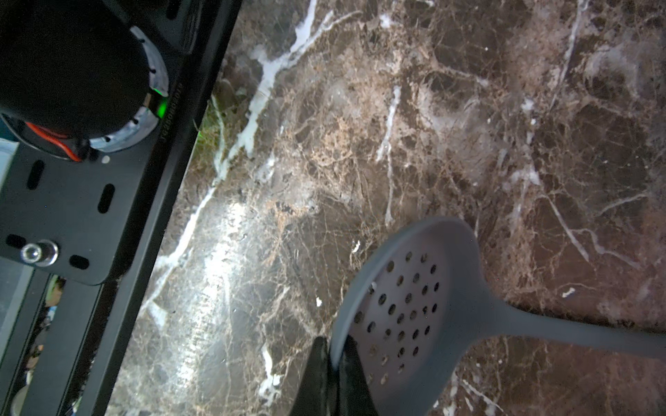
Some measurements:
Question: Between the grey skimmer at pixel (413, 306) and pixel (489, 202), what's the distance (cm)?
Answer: It's about 8.0 centimetres.

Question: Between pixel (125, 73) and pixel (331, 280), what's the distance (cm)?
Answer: It's about 14.5 centimetres.

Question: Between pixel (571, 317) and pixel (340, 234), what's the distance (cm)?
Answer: It's about 15.2 centimetres.

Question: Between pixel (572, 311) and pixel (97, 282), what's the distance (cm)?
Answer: It's about 28.0 centimetres.

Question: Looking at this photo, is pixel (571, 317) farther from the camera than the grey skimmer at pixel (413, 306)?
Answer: Yep.

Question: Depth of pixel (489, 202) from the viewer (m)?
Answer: Close to 0.146 metres.

